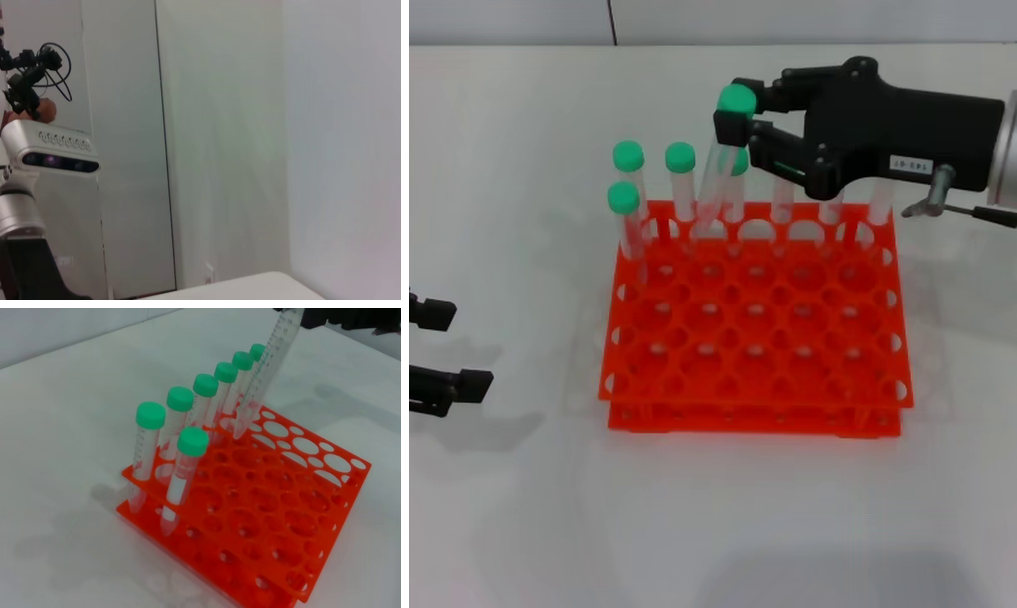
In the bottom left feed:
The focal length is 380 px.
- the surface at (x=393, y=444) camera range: 54.5 centimeters
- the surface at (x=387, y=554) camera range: 38.0 centimeters
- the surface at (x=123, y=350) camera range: 56.0 centimeters
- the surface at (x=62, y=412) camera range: 42.2 centimeters
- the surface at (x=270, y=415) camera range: 44.2 centimeters
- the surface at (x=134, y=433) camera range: 42.6 centimeters
